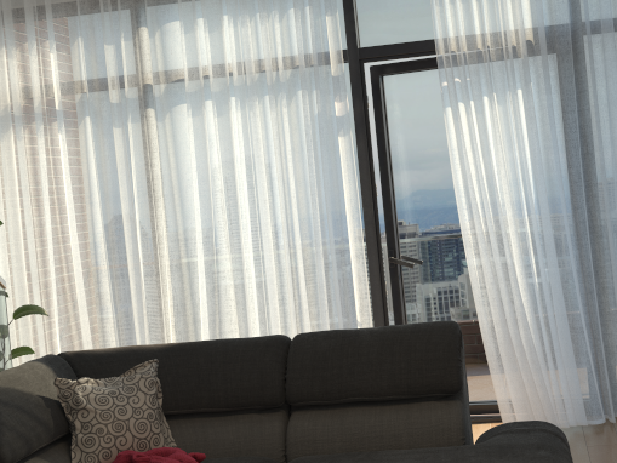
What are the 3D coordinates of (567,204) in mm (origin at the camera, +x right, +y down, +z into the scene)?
(1321, -139, 5409)

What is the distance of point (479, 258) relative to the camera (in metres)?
5.29

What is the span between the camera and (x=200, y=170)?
18.7 ft

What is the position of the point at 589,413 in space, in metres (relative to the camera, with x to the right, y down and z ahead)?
(1.39, 0.90, 5.29)

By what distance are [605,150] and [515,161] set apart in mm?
456

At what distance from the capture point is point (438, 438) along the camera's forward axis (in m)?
3.76

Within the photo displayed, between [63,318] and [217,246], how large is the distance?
35.8 inches

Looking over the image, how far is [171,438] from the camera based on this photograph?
3.96 metres

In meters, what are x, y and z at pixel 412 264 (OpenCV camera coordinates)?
(0.57, 0.18, 5.86)

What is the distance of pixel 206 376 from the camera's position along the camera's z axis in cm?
404

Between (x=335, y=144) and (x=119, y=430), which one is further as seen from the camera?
(x=335, y=144)

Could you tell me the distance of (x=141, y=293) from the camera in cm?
576

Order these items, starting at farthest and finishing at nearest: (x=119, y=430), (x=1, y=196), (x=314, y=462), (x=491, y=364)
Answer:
(x=1, y=196), (x=491, y=364), (x=119, y=430), (x=314, y=462)

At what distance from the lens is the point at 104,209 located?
5.79 m

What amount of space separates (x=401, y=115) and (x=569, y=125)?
1024 millimetres

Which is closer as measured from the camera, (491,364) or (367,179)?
(491,364)

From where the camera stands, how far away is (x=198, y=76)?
5.68 meters

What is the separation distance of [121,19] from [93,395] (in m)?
2.54

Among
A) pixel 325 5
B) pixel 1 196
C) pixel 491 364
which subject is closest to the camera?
pixel 491 364

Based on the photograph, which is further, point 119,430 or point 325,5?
point 325,5

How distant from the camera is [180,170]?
581cm

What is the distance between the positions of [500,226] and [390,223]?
0.84 meters

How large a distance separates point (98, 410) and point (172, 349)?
0.44 meters
